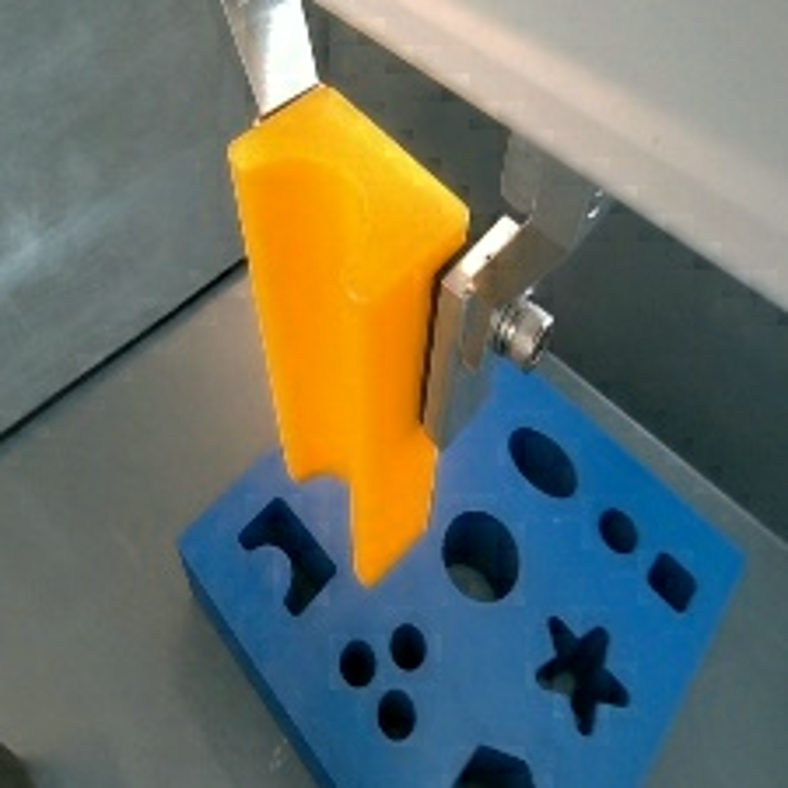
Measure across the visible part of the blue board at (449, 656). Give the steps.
Real span ≈ 24.3 cm
Edges: (303, 752), (684, 503)
Apparent span = √((684 - 303)² + (752 - 503)²) = 455 px
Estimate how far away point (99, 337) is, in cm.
41.8
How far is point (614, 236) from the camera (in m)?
0.385
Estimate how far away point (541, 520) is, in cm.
31.4
